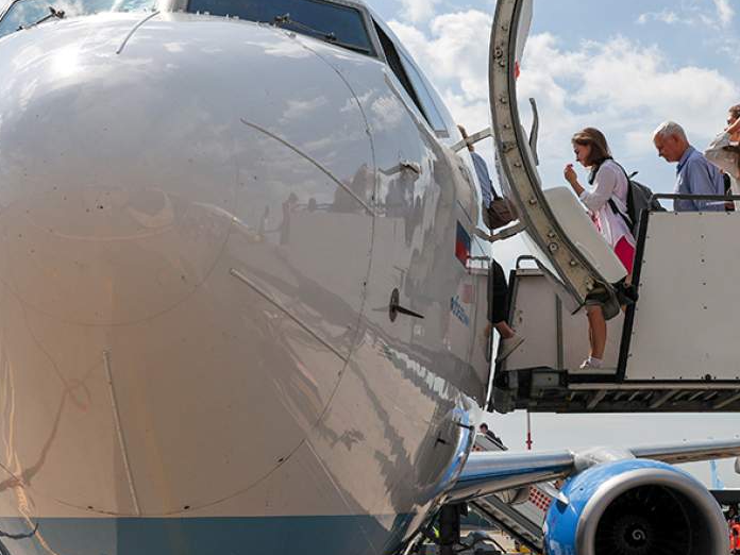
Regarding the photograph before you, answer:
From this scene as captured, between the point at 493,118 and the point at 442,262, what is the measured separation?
2.46 feet

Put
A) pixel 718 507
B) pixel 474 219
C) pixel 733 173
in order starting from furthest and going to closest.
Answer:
pixel 718 507
pixel 733 173
pixel 474 219

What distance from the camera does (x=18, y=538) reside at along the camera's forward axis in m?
3.91

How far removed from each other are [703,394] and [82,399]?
4.84 m

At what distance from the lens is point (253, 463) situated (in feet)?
11.8

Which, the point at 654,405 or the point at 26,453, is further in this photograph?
the point at 654,405

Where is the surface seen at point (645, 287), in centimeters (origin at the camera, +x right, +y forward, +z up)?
(147, 599, -5)

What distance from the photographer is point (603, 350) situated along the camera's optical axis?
19.5 feet

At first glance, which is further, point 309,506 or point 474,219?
point 474,219

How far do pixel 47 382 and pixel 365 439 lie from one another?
1.24m

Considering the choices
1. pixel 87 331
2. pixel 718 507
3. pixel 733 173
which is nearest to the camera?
pixel 87 331

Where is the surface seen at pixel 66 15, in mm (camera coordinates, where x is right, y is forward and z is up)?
(-1262, 4565, 1090)

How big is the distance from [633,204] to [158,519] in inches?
153

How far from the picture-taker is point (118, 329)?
322 centimetres

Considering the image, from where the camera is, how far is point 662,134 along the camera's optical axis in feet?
23.1

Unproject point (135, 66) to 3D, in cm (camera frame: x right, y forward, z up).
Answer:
(-74, 348, 67)

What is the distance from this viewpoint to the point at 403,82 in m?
5.21

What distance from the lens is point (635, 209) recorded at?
6.51 meters

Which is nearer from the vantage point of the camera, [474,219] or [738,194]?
[474,219]

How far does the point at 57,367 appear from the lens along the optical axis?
330 centimetres

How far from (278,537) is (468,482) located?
15.4 ft

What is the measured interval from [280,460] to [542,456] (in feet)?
20.7

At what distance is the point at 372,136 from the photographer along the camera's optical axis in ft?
13.4
